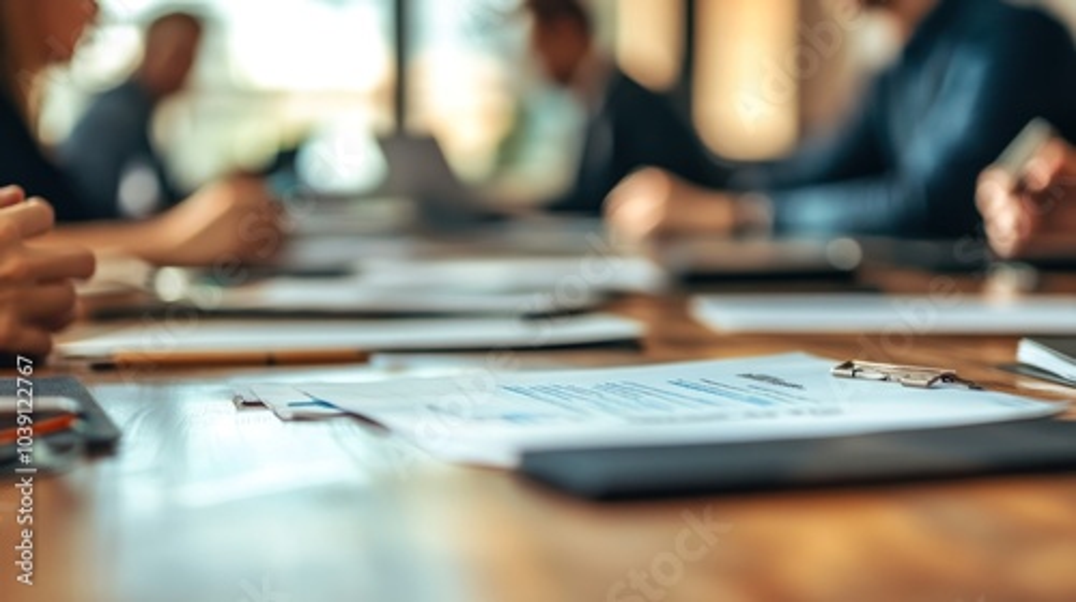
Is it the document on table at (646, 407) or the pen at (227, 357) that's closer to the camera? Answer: I'd say the document on table.
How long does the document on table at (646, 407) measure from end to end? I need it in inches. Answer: Around 12.2 inches long.
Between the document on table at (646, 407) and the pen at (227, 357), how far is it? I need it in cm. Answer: Straight line: 23.2 centimetres.
